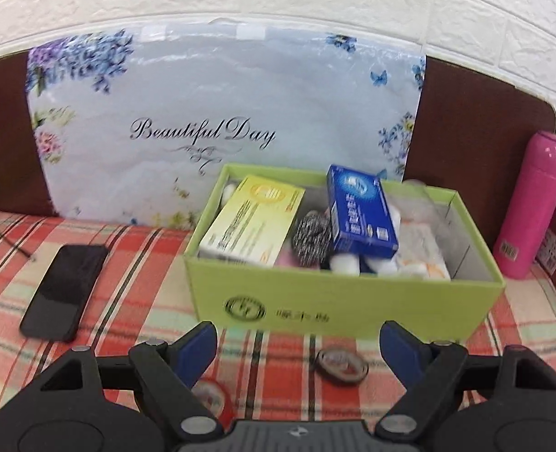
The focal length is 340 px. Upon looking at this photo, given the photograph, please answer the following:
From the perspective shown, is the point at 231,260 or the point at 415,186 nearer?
the point at 231,260

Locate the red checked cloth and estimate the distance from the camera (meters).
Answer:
[129,282], 0.345 meters

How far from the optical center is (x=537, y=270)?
393 mm

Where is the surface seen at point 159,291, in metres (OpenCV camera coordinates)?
(-0.126, 0.067, 0.338)

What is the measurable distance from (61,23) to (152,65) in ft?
0.53

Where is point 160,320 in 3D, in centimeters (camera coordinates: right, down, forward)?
(-11.6, 9.0, 30.8)

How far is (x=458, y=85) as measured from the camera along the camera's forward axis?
0.32 meters

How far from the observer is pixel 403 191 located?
1.236 feet

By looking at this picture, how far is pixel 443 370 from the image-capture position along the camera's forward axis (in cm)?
7.7

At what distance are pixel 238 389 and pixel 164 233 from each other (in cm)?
23.9

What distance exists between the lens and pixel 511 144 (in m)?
0.35

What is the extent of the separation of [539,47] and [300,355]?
1.522ft

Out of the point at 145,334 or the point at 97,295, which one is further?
the point at 97,295

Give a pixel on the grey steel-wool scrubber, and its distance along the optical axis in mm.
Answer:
(311, 234), 303 mm

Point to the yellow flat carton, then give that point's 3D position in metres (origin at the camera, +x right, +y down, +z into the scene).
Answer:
(253, 220), at (-0.023, -0.005, 0.309)

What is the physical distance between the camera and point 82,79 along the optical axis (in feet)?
1.08

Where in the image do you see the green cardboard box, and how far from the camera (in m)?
(348, 305), 0.274 m

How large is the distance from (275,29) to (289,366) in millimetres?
326

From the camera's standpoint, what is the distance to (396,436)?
53 mm

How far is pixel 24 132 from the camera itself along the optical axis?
1.203 ft
